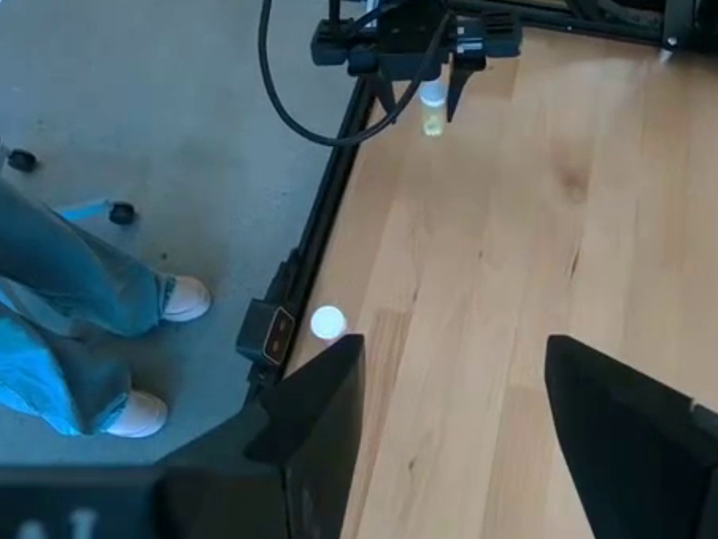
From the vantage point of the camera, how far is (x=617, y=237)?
474mm

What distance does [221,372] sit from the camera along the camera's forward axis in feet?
4.246

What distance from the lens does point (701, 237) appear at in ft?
1.517

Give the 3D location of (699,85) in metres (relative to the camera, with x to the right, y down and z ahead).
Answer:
(0.373, -0.202, 0.524)

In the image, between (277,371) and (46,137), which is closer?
(277,371)

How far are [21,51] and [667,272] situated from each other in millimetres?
2043

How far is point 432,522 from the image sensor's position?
408mm

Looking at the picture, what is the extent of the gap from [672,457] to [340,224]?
0.469 m

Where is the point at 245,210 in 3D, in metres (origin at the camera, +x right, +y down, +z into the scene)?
(-0.308, -0.162, 1.441)

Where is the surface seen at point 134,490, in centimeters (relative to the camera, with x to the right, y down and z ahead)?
(-1.5, 1.5, 3.5)

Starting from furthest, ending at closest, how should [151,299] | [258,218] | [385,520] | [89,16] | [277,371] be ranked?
[89,16], [258,218], [151,299], [277,371], [385,520]

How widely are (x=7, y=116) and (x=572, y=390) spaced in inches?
78.76

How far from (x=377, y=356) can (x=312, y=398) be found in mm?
396

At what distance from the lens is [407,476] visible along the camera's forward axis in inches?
16.67

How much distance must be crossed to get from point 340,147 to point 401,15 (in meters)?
0.166

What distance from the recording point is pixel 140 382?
4.295 ft

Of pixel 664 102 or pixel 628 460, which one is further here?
pixel 664 102

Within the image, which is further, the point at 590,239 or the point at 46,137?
the point at 46,137

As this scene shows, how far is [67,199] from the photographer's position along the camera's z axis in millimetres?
1530

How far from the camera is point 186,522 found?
1.48 inches

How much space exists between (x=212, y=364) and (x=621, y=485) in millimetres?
1313

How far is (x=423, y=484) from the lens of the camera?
0.419 meters

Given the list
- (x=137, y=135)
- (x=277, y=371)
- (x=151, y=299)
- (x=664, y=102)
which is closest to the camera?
(x=277, y=371)
